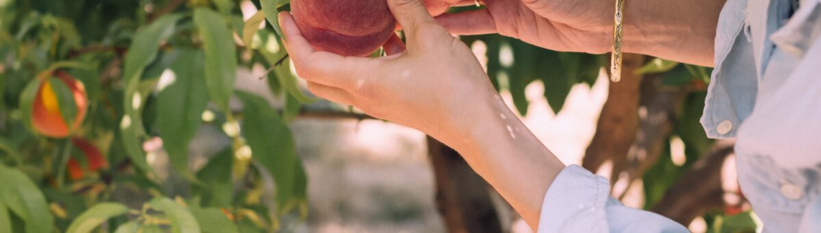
[request] Quick check: width of the peach at [52, 107]? (in m)
[reply] 0.07 meters
[request] Please estimate how far the peach at [52, 107] lies from the green leaf at [133, 85]. (in m)
[reply] 0.25 meters
[request] Depth to the peach at [52, 107], please. (in m)
[reply] 1.37 meters
[request] How far away from the viewer does the green leaf at [133, 85] sit? (in m)
[reply] 1.15 meters
